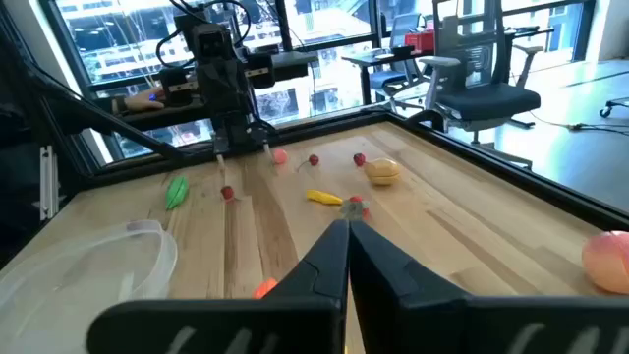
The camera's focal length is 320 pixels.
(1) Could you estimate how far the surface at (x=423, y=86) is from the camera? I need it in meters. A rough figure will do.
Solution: roughly 2.60 meters
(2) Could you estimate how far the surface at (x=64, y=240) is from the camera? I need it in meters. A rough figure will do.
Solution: roughly 0.50 meters
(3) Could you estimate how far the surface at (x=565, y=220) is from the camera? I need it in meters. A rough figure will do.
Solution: roughly 0.37 meters
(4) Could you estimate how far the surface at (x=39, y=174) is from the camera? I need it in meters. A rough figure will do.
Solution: roughly 0.69 meters
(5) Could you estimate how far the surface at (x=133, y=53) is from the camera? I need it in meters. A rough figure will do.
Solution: roughly 2.54 meters
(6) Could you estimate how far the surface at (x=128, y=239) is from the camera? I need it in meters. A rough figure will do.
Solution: roughly 0.47 meters
